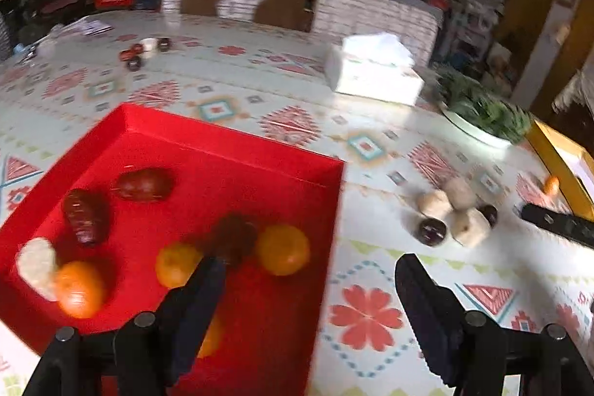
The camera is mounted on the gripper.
If the dark round fruit seen at (432, 232) were stacked directly on top of the orange seen at (283, 245), which way would the dark round fruit seen at (432, 232) have to shift sideways in the image: right or left?
Answer: left
After a quarter turn clockwise, is the dark round fruit seen at (432, 232) below or above the orange seen at (283, 245)?
Answer: below
